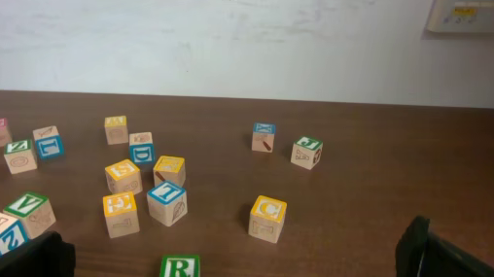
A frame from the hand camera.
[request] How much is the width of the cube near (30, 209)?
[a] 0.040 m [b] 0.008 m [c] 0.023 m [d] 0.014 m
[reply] a
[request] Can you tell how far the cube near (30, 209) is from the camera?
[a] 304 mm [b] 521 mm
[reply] a
